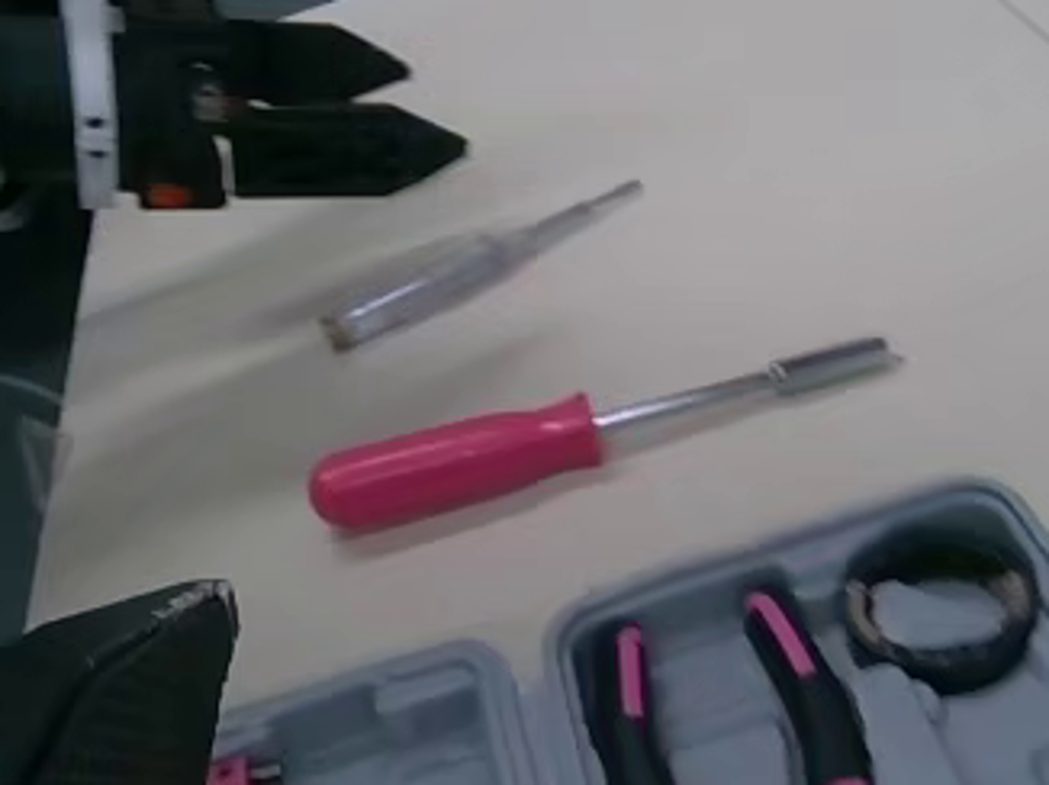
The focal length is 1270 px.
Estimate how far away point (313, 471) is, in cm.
36.9
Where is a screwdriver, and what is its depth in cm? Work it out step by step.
Pixel: (426, 474)
Opposite edges: (314, 501), (894, 356)
Span in the image = √((894 − 314)² + (501 − 356)²) = 598 px
Actual span ≈ 17.3 cm
Depth = focal length × actual span ÷ span in the image = 1270 × 17.3 ÷ 598 = 36.7 cm
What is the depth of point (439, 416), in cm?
40.4
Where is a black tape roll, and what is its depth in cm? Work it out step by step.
Pixel: (928, 554)
Opposite edges: (843, 589), (1032, 629)
Span in the image = √((1032 − 843)² + (629 − 589)²) = 193 px
Actual span ≈ 4.2 cm
Depth = focal length × actual span ÷ span in the image = 1270 × 4.2 ÷ 193 = 27.6 cm
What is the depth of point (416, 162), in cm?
41.0
